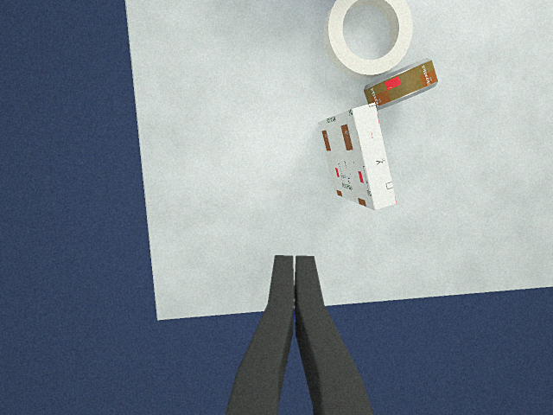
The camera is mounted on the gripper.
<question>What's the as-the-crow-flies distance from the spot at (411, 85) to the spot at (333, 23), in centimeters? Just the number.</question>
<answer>12.9</answer>
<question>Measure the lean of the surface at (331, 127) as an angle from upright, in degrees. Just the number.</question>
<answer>0</answer>
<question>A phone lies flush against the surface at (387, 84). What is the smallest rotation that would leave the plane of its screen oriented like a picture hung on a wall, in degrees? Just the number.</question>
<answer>45</answer>
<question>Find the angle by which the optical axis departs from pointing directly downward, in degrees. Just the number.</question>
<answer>11</answer>
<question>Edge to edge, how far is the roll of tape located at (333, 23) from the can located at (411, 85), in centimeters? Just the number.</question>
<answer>0.7</answer>
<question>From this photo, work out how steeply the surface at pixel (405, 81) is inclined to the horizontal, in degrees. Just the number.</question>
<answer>18</answer>
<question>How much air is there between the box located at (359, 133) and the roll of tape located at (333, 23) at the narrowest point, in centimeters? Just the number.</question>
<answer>5.9</answer>
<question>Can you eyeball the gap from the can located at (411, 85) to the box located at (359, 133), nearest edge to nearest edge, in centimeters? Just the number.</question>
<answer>3.8</answer>
